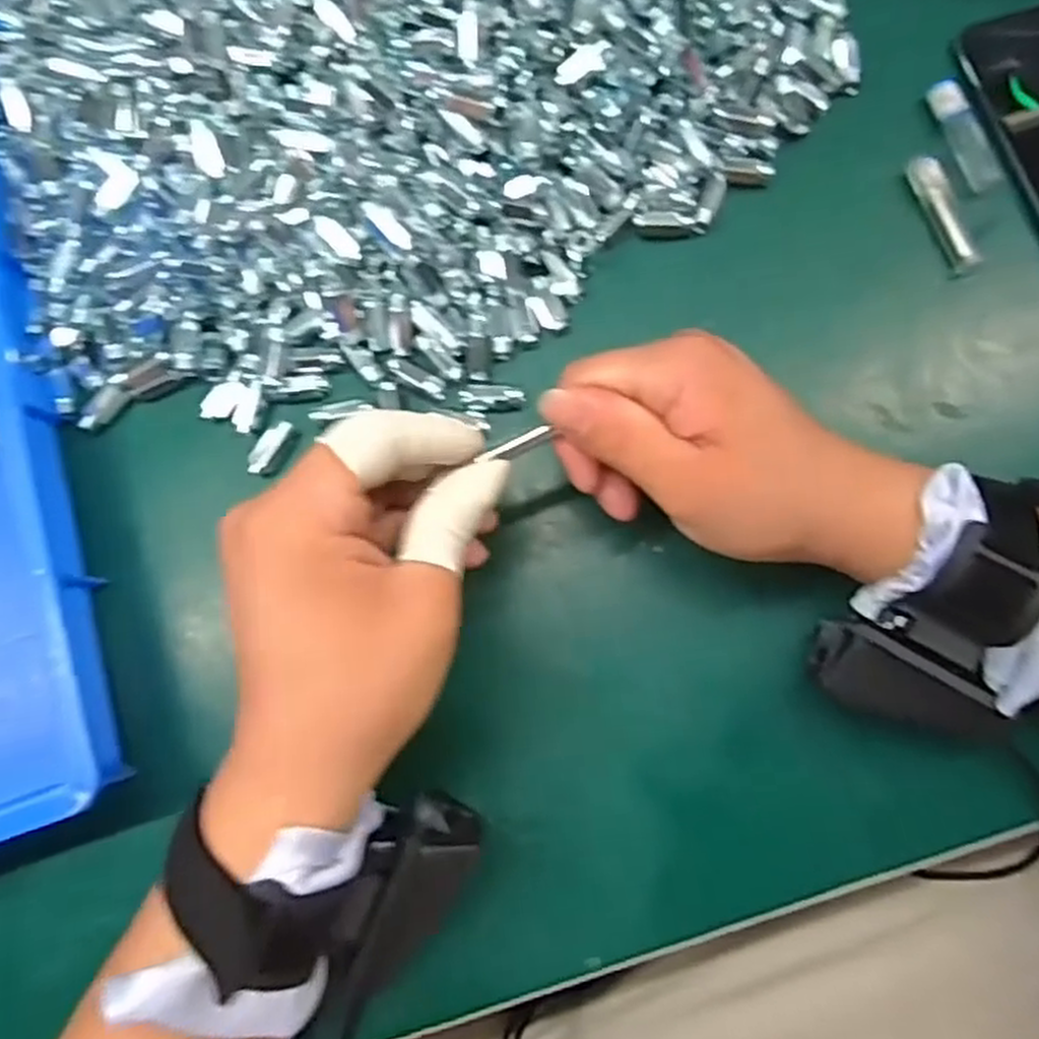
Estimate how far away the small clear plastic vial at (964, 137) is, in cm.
38.0
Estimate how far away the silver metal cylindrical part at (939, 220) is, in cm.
37.2
